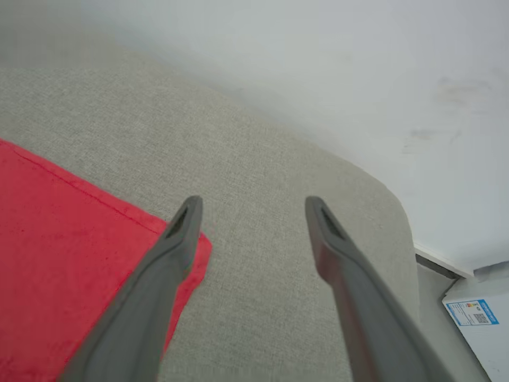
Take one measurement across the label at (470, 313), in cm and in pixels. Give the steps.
Actual size ≈ 10.7 cm
Opposite edges: (451, 315), (492, 311)
Size in pixels = √((492 − 451)² + (315 − 311)²) = 41 px
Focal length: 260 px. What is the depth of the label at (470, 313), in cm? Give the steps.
Depth = focal length × actual size / size in pixels = 260 × 10.7 / 41 = 67.9 cm
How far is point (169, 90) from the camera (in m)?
0.336
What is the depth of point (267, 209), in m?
0.290
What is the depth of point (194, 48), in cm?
49.4
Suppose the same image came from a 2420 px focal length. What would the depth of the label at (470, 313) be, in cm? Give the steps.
Depth = focal length × actual size / size in pixels = 2420 × 10.7 / 41 = 631.6 cm
